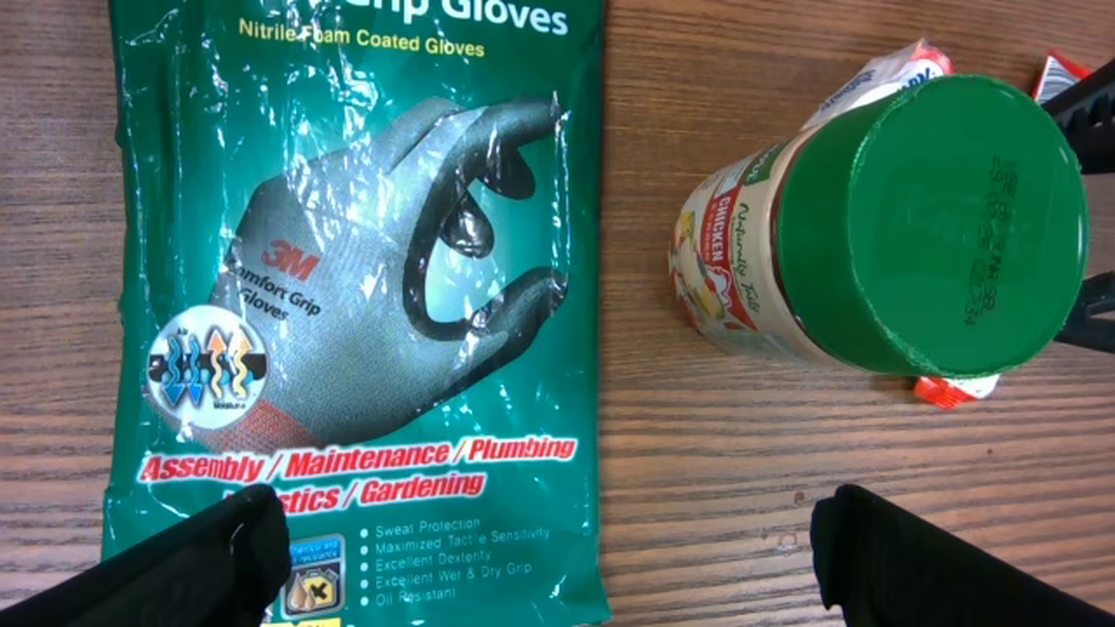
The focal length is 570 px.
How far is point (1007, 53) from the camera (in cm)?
22.9
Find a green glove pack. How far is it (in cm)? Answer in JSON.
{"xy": [358, 140], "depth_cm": 15.5}
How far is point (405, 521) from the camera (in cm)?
15.7
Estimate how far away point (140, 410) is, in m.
0.144
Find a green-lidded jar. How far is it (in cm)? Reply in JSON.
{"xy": [880, 246], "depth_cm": 11.6}
